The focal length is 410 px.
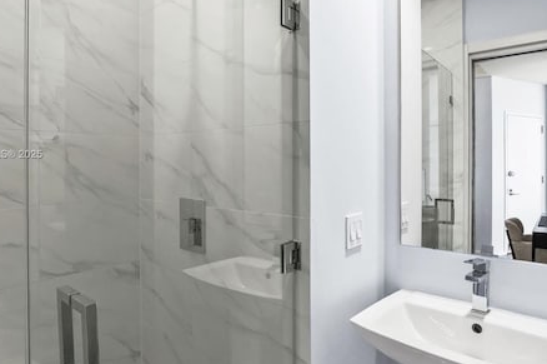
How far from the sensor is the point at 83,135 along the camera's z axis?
2.93ft

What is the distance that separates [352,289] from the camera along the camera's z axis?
148 centimetres

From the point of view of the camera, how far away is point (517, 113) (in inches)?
56.4

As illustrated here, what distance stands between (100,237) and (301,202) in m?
0.58

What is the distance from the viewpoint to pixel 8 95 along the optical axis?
805 millimetres

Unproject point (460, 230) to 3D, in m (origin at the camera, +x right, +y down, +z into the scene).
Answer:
(0.69, 0.18, 1.52)

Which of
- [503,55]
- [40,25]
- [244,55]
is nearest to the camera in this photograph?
[40,25]

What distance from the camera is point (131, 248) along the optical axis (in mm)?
988

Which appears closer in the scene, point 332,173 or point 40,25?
point 40,25

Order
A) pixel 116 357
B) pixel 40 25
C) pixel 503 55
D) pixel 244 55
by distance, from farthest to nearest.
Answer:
pixel 503 55, pixel 244 55, pixel 116 357, pixel 40 25

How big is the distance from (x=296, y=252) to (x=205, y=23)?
718 millimetres

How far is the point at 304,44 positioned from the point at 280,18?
0.35ft

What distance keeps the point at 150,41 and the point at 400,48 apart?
41.0 inches

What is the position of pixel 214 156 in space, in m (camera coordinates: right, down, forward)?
(-0.16, -0.07, 1.13)

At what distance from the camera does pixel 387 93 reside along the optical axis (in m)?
1.65

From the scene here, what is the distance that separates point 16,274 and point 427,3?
5.15 ft

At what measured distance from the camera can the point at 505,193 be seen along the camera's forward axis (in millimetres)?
1466

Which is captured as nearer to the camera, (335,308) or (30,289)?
(30,289)

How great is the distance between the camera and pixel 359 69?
149 cm

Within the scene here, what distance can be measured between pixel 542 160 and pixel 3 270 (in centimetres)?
157

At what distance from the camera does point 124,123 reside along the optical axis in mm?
947

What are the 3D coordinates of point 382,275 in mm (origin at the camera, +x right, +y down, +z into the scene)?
(438, 371, 1669)

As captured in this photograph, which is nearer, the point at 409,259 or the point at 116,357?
the point at 116,357
